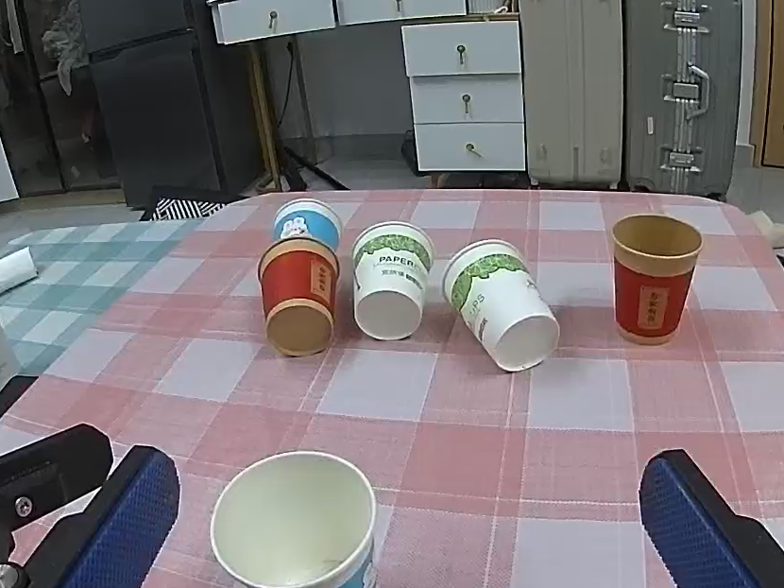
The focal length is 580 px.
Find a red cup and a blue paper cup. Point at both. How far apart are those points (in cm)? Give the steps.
Red cup: at (673, 261), depth ≈ 38.1 cm
Blue paper cup: at (300, 218), depth ≈ 55.2 cm
Offset in the image plane ≈ 29.5 cm
Depth offset = 55.2 − 38.1 = 17.1 cm
Total distance = √(offset in the image plane² + depth offset²) = √(29.5² + 17.1²) = 34.1 cm
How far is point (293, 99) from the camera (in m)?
2.434
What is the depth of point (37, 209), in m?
2.767
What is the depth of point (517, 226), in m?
0.635
